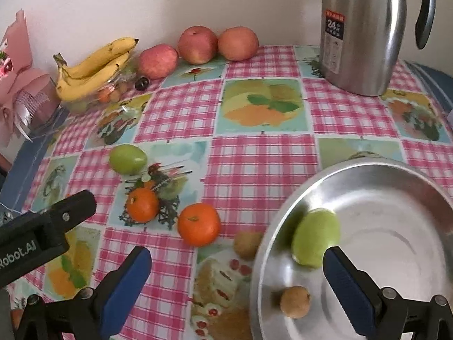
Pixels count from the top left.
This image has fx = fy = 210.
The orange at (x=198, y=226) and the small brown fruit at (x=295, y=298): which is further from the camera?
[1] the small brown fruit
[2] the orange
2
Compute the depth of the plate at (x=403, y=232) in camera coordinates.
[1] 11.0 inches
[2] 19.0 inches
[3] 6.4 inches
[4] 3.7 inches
3
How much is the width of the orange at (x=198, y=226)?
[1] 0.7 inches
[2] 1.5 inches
2
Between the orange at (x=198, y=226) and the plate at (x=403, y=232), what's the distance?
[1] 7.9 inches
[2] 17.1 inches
1
